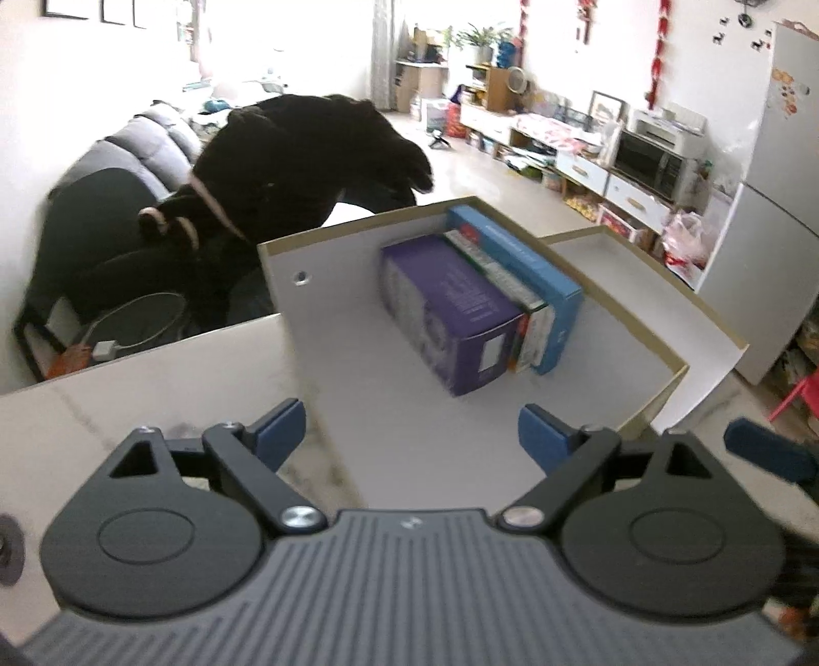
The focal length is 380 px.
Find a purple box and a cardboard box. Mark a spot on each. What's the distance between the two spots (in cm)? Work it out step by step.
Purple box: pixel (453, 315), depth ≈ 29.4 cm
Cardboard box: pixel (561, 292), depth ≈ 28.6 cm
Difference across the image ≈ 8.8 cm
Depth difference = 29.4 - 28.6 = 0.8 cm
Total distance = √(difference across the image² + depth difference²) = √(8.8² + 0.8²) = 8.8 cm
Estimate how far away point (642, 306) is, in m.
0.421
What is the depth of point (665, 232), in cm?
145.1
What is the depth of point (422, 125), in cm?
343.0
